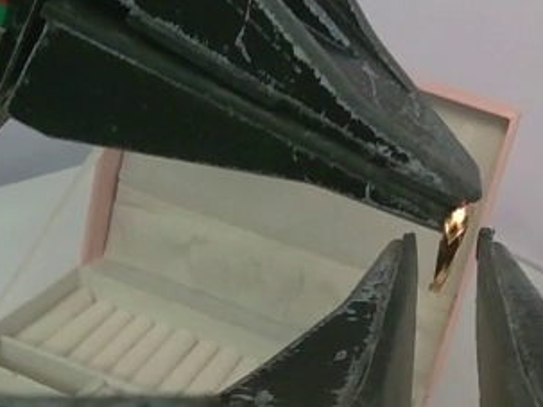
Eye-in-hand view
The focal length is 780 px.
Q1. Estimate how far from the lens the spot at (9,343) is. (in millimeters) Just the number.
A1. 450

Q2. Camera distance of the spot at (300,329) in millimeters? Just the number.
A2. 475

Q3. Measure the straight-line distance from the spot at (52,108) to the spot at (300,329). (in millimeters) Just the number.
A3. 348

